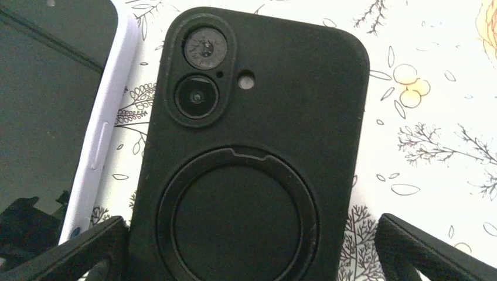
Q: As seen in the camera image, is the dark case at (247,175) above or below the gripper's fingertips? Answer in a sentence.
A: The dark case at (247,175) appears above the gripper's fingertips in the camera image.
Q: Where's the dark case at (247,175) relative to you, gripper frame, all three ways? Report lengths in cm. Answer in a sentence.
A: In the end effector's own frame, reaching the dark case at (247,175) takes a move of 0.3cm to the left, 2.3cm up and 0.4cm forward.
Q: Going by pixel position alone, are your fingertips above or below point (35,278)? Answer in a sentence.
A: The fingertips appear above point (35,278) in the image.
